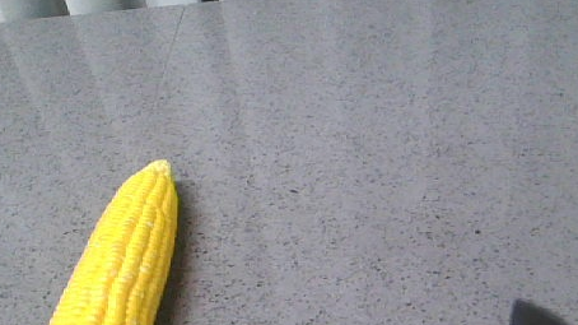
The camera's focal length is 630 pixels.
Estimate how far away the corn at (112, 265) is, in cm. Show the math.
Actual size ~ 4.6 cm
Edges: (84, 252), (163, 288)
Size in pixels = sqrt((163 - 84)**2 + (288 - 252)**2) = 87 px
Distance = focal length * actual size / size in pixels = 630 * 4.6 / 87 = 33.3 cm
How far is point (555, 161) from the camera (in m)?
0.433
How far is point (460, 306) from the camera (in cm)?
34.4
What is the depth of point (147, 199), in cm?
37.7
